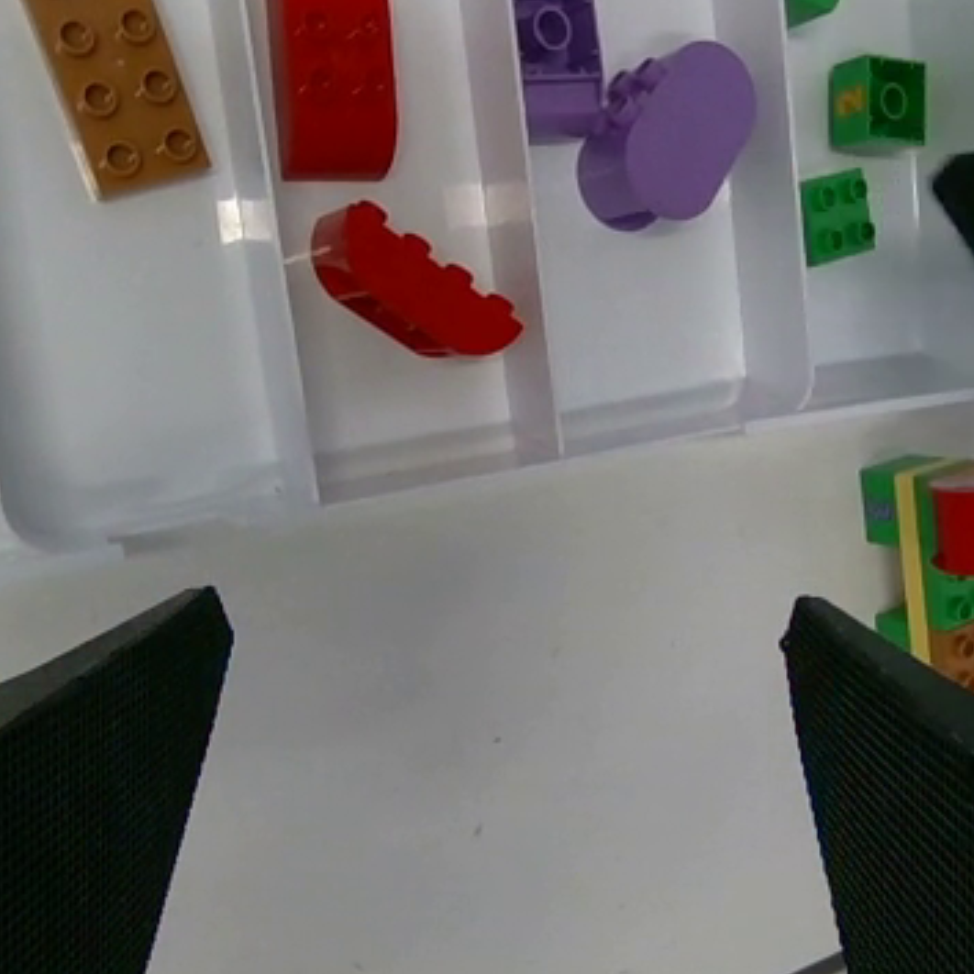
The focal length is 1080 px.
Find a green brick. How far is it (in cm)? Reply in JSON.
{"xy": [873, 92], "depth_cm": 40.8}
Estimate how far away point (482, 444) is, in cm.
35.9
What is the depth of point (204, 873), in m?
0.331
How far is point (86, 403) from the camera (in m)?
0.299
